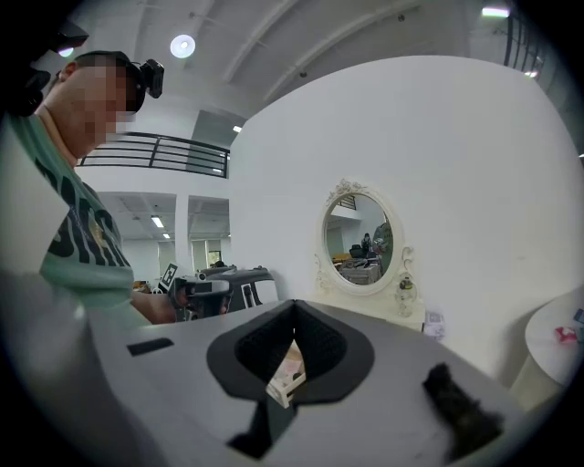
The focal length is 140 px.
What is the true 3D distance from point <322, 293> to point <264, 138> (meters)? 1.921 meters
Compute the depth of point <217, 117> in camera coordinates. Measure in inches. 108.2 inches
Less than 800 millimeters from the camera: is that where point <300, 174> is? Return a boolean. false
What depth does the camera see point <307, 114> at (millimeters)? 1012 millimeters
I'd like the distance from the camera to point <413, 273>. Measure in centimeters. 53.7 centimeters
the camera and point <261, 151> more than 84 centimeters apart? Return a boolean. true
